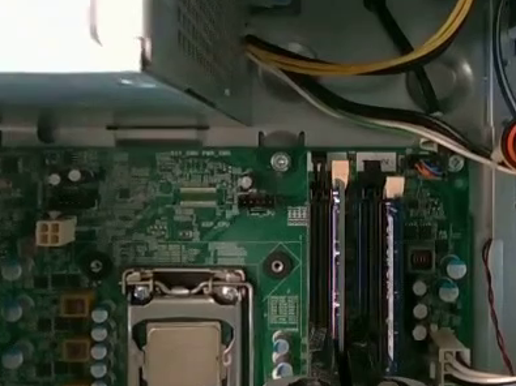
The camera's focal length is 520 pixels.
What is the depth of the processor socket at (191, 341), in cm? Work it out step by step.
Physical size ≈ 5.0 cm
Opposite edges: (128, 345), (252, 339)
Size in pixels = √((252 − 128)² + (345 − 339)²) = 124 px
Distance = focal length × physical size / size in pixels = 520 × 5.0 / 124 = 21.0 cm
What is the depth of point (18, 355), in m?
0.21
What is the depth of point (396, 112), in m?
0.21
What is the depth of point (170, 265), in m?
0.21
